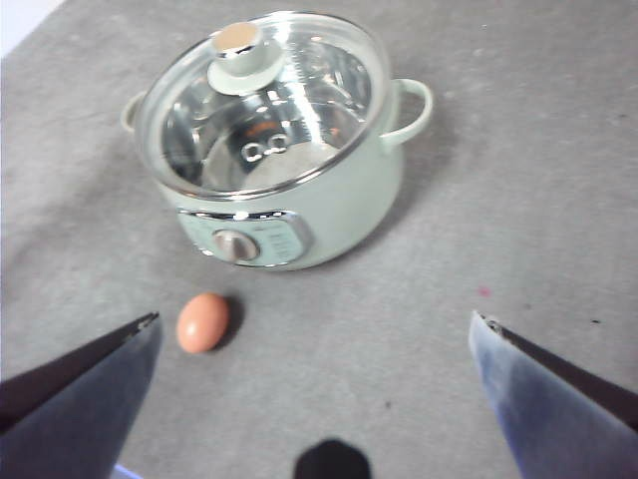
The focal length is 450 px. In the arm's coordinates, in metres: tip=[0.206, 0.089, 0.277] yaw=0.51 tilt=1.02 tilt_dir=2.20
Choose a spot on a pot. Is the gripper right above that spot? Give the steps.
Pot: at (329, 205)
Going straight down, the gripper lands at: (388, 475)
Offset right in the image ≈ -0.027 m
Offset up in the image ≈ 0.183 m
Image right, in the arm's axes = (cos(yaw), sin(yaw)) = (cos(0.51), sin(0.51)) = (0.873, 0.488)
Image up, in the arm's axes = (-sin(yaw), cos(yaw)) = (-0.488, 0.873)
Move = offset right × image right + offset up × image up = -0.027 × (0.873, 0.488) + 0.183 × (-0.488, 0.873) = (-0.113, 0.147) m
New position = tip + move = (0.206, 0.089) + (-0.113, 0.147) = (0.093, 0.236) m
Length of the move = √((-0.113)² + 0.147²) = 0.185 m
Lined up (within 0.02 m)? 0.185 ≥ 0.02, so no
